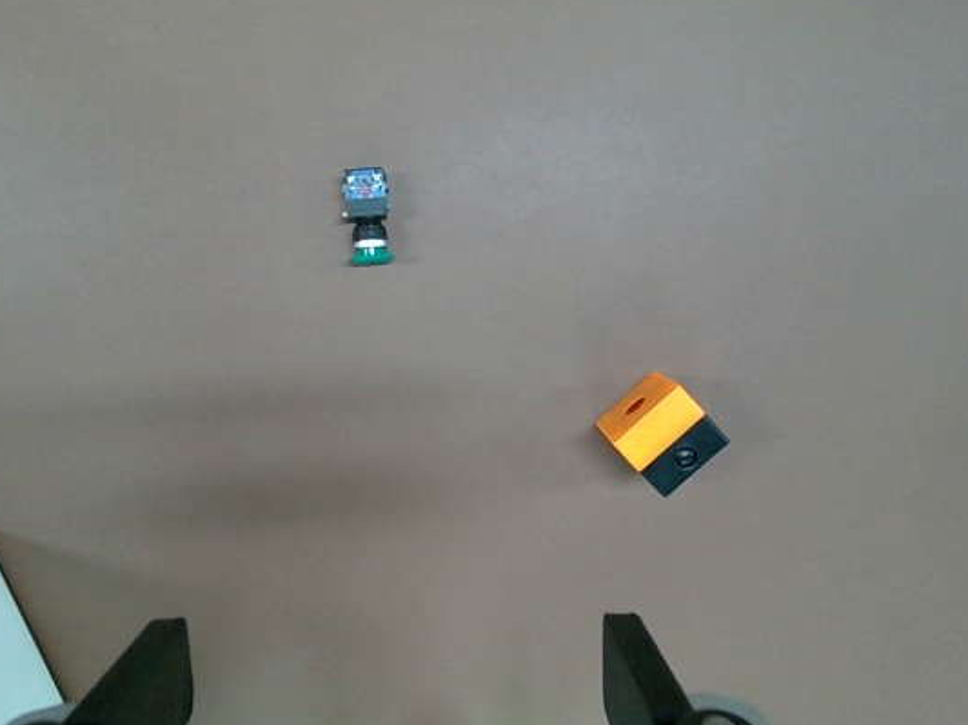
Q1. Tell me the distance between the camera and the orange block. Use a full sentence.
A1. Measured from the camera, the orange block is 56.3 cm away.

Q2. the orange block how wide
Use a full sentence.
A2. The physical width of the orange block comes out to 6.9 cm.

